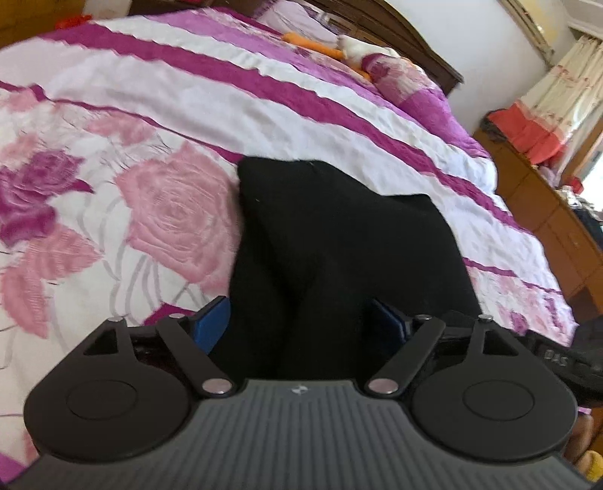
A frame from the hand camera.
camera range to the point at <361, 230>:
203 millimeters
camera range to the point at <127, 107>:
222 millimeters
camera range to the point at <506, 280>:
397 millimeters
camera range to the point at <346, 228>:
199 millimeters
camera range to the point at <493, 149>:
1900 millimeters
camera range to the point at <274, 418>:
49 millimeters
